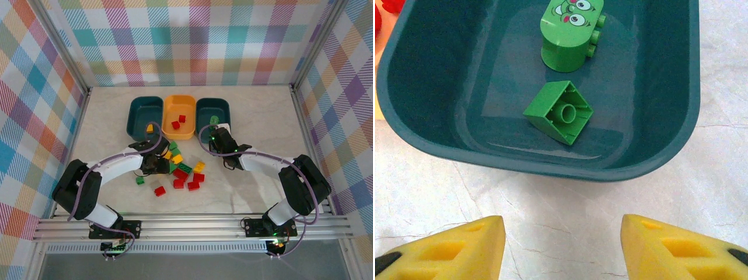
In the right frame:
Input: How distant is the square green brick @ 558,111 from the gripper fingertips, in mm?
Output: Estimated at 80mm.
